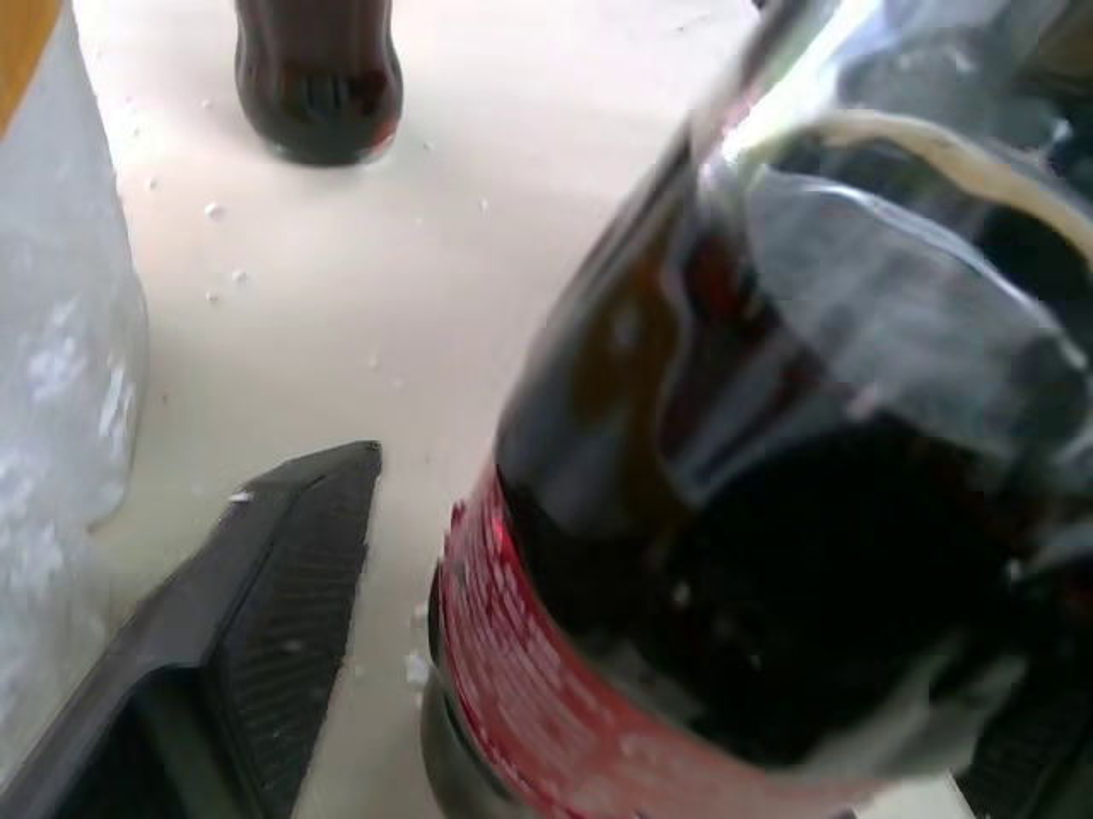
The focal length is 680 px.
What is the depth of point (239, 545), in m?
0.07
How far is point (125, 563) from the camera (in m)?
0.15
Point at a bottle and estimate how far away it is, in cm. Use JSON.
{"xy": [316, 67], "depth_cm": 21.0}
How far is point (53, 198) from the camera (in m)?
0.12
